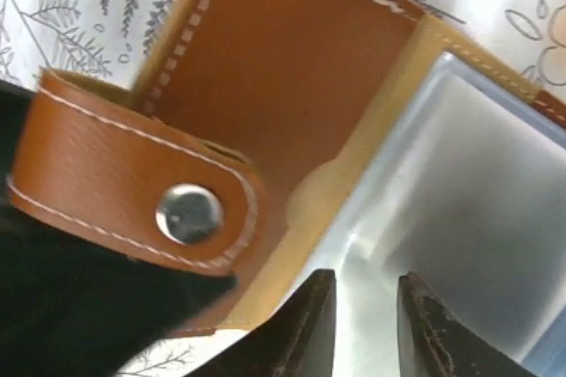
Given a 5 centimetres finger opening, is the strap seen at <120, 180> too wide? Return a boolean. false
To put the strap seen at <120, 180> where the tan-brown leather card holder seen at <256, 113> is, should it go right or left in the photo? right
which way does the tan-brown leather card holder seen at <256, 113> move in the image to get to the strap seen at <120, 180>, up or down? down
